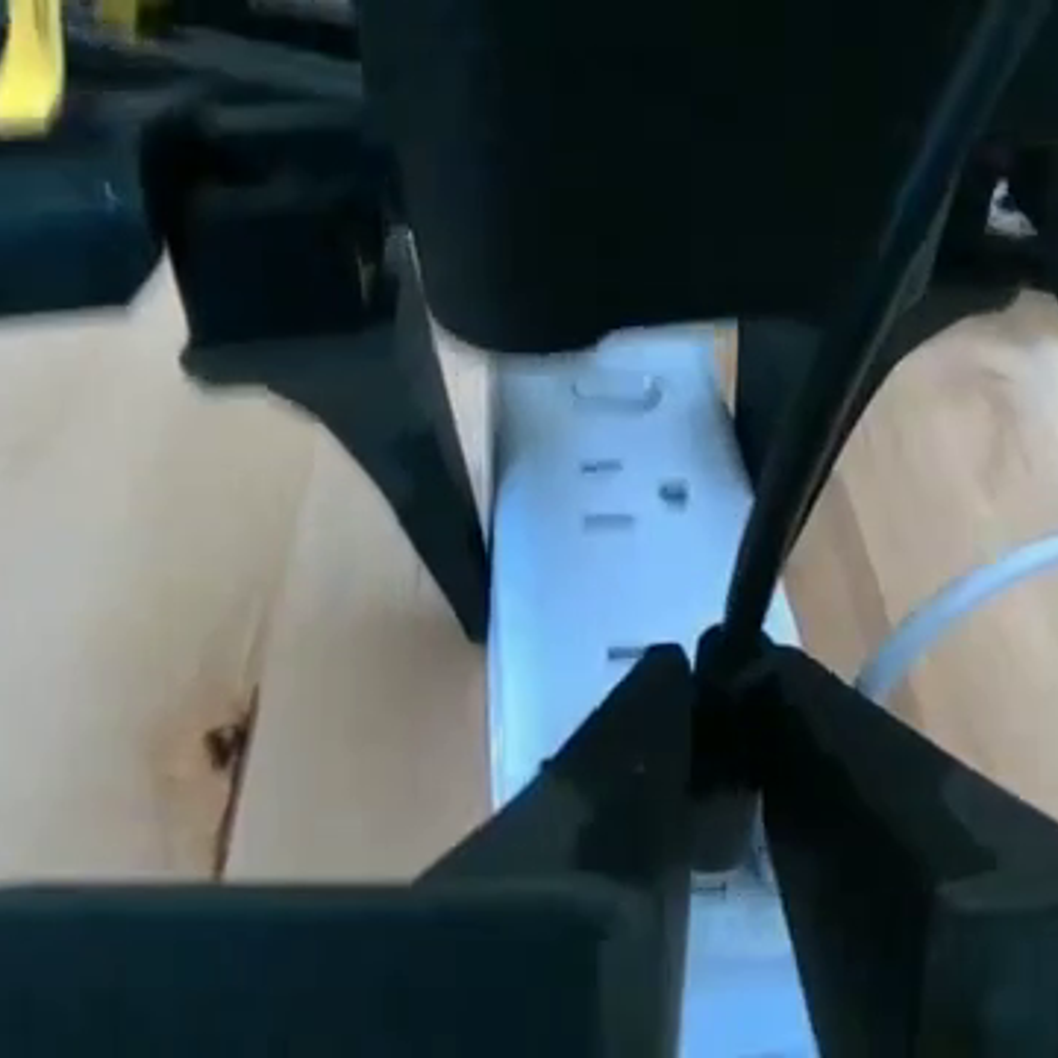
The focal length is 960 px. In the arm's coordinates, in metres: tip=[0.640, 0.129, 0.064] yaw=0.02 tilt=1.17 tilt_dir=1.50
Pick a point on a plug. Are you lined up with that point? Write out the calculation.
Plug: pixel (715, 653)
Spot straight below the gripper: (613, 927)
Offset right in the picture ≈ -0.003 m
Offset up in the picture ≈ 0.000 m
Picture right, in the arm's axes = (cos(yaw), sin(yaw)) = (cos(0.02), sin(0.02)) = (1.000, 0.020)
Picture up, in the arm's axes = (-sin(yaw), cos(yaw)) = (-0.020, 1.000)
Move = offset right × picture right + offset up × picture up = -0.003 × (1.000, 0.020) + 0.000 × (-0.020, 1.000) = (-0.003, 0.000) m
Target = tip + move = (0.640, 0.129) + (-0.003, 0.000) = (0.637, 0.129) m
Length of the move = √((-0.003)² + 0.000²) = 0.003 m
Lined up (within 0.02 m)? 0.003 < 0.02, so yes
